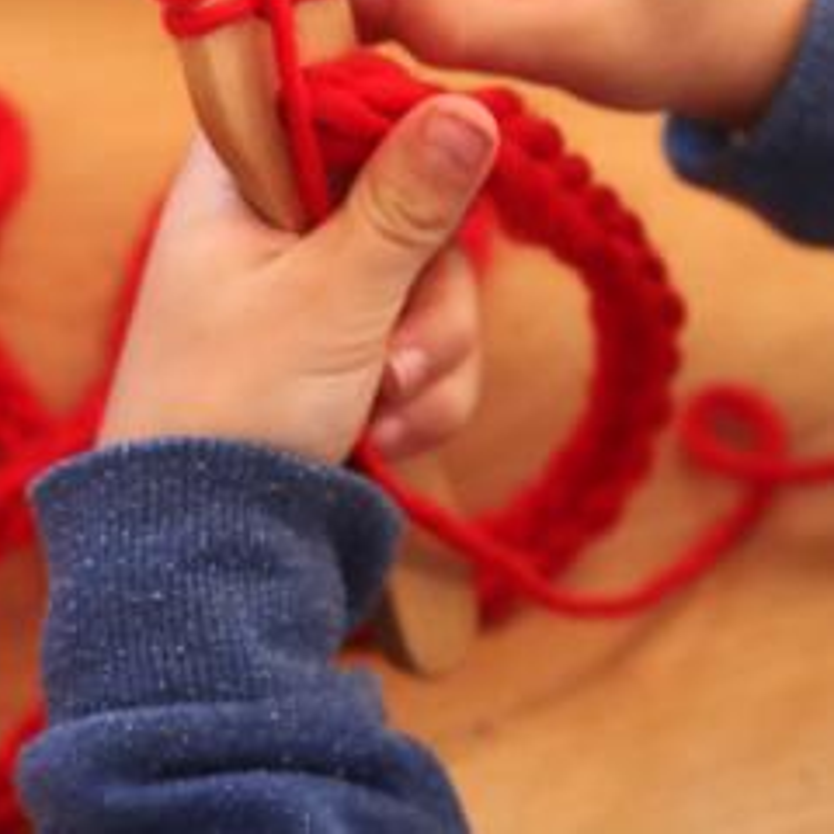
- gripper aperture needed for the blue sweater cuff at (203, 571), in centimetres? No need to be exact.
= 7
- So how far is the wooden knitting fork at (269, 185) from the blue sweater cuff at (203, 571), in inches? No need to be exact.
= 3
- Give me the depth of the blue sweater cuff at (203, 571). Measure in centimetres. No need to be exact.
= 60
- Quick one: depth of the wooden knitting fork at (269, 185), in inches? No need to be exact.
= 24
